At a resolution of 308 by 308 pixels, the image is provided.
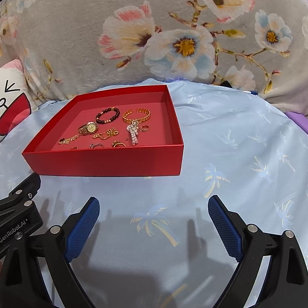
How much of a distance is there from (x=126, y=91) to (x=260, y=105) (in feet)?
1.234

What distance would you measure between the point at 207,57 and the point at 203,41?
5.5 cm

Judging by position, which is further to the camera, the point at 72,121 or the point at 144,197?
the point at 72,121

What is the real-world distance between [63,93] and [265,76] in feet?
2.467

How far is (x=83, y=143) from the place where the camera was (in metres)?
0.251

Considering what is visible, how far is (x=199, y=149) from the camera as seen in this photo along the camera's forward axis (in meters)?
0.225

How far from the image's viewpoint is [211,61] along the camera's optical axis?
37.8 cm

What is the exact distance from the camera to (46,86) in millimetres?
427

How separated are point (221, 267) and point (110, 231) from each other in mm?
114

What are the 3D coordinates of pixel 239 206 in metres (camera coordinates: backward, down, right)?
(-0.144, 0.060, 0.099)

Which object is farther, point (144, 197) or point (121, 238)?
point (144, 197)

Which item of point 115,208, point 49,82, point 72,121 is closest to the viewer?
point 115,208

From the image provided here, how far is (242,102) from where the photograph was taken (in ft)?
1.067

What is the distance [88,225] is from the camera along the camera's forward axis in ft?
0.273

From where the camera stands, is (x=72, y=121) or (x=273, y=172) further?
(x=72, y=121)

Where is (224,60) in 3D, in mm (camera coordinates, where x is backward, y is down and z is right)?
(-366, -303, 226)

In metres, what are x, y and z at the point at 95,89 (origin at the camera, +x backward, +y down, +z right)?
(-0.471, -0.233, -0.211)

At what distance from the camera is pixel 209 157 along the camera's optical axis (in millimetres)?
211

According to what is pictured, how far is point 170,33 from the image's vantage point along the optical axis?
1.049 ft

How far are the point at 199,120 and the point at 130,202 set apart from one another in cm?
21.8

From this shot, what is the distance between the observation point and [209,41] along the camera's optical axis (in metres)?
0.324

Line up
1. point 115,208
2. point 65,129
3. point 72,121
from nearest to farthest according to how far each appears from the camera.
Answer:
1. point 115,208
2. point 65,129
3. point 72,121

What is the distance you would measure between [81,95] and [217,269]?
43.4 centimetres
